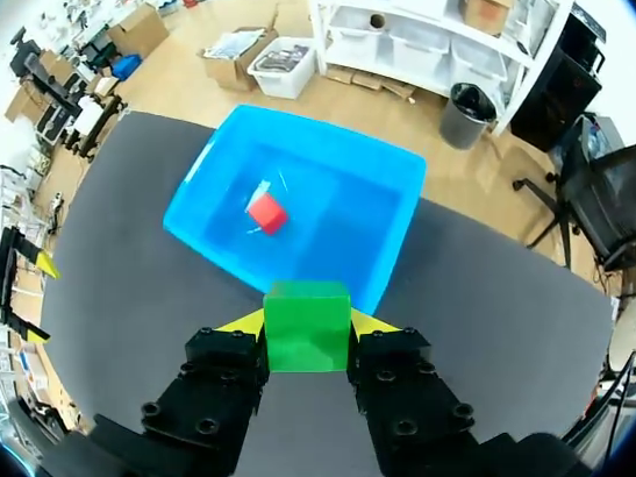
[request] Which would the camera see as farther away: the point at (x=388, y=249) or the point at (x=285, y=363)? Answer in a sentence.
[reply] Of the two, the point at (x=388, y=249) and the point at (x=285, y=363), the farther is the point at (x=388, y=249).
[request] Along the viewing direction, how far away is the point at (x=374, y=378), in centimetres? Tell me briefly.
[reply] The depth of the point at (x=374, y=378) is 7.0 centimeters.
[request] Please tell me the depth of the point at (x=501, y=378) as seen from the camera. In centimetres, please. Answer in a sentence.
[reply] The distance from the camera to the point at (x=501, y=378) is 19.9 centimeters.
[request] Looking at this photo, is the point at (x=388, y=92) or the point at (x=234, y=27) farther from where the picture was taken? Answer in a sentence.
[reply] Of the point at (x=388, y=92) and the point at (x=234, y=27), the one with the larger depth is the point at (x=234, y=27).
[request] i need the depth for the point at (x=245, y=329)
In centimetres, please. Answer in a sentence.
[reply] Measured from the camera, the point at (x=245, y=329) is 9.4 centimeters away.
